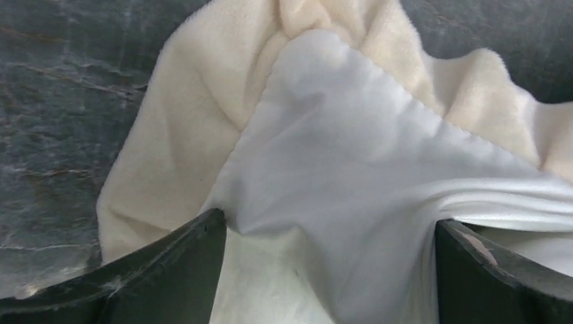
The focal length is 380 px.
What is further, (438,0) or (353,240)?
(438,0)

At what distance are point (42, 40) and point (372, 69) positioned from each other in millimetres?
111

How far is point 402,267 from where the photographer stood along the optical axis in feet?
0.413

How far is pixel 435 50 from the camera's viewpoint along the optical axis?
0.230 m

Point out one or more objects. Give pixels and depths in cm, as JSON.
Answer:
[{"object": "frill", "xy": [201, 88], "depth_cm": 14.5}]

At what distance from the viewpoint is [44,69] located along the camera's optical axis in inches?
4.68

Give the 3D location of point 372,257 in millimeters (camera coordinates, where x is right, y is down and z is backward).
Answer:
(30, 33, -130)

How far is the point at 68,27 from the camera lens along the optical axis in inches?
4.70

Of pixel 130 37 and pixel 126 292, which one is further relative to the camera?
pixel 130 37

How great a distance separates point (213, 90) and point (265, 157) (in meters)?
0.031

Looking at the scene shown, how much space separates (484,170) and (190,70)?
116 mm

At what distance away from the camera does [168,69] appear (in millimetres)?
138

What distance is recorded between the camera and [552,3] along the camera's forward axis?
315 millimetres

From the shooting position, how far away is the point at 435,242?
121mm

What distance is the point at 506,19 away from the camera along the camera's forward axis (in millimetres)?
275

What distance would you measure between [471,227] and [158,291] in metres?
0.113

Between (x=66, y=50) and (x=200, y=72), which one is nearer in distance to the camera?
(x=66, y=50)

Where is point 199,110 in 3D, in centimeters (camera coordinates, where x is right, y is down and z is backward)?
(-3.2, -1.9, -14.6)
